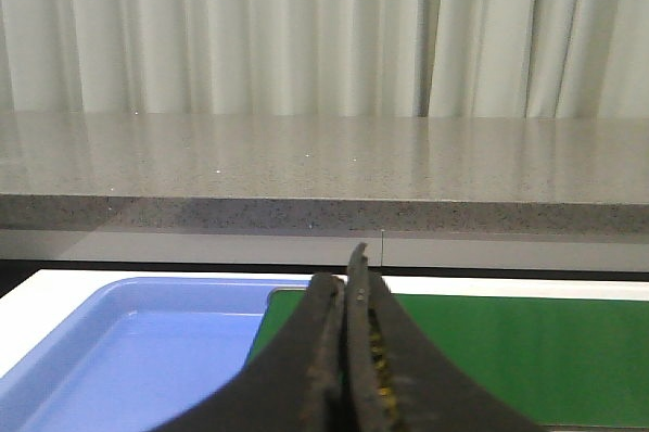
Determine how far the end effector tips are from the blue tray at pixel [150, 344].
404 mm

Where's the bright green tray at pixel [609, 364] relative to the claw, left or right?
right

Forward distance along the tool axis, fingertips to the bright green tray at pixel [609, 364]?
196 mm

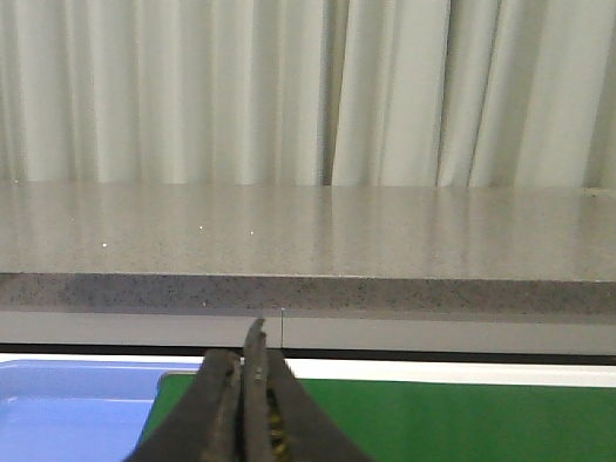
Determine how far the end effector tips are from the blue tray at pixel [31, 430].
407 mm

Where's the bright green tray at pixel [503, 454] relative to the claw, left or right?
right

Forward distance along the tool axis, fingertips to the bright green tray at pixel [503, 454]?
194 mm

